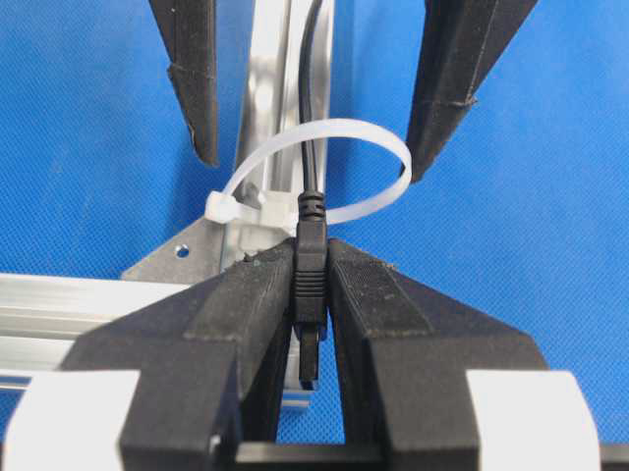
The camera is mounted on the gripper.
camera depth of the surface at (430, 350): 72 millimetres
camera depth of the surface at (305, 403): 180 millimetres
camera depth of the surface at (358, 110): 246 millimetres
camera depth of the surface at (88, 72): 248 millimetres
